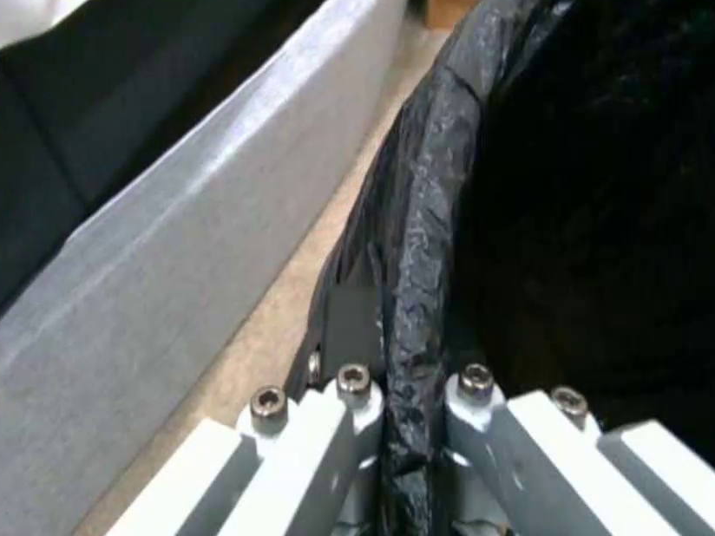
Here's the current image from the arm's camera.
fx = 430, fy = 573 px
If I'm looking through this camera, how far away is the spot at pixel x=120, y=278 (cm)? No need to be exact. Approx. 33 centimetres.
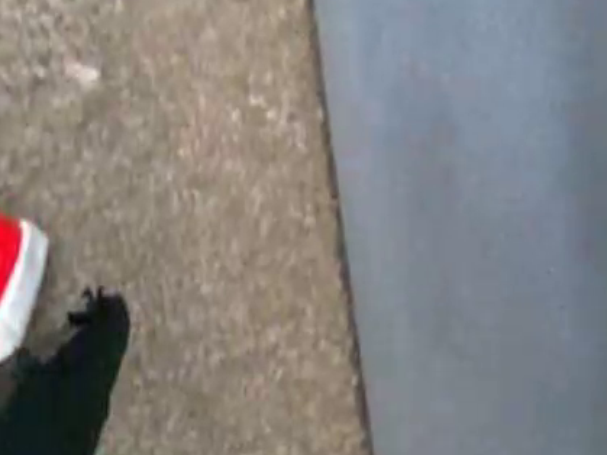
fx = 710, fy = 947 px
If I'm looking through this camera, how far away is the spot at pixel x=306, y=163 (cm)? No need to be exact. Approx. 22 centimetres.
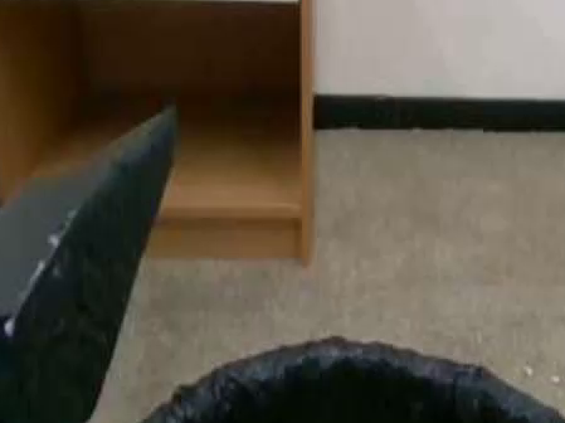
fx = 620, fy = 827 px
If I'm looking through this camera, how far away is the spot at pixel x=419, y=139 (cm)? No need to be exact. Approx. 106 centimetres.
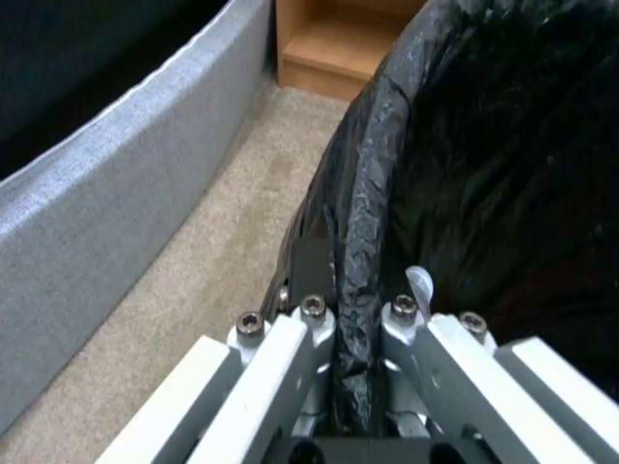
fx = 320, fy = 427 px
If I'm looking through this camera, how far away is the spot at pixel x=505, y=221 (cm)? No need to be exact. Approx. 21 centimetres.
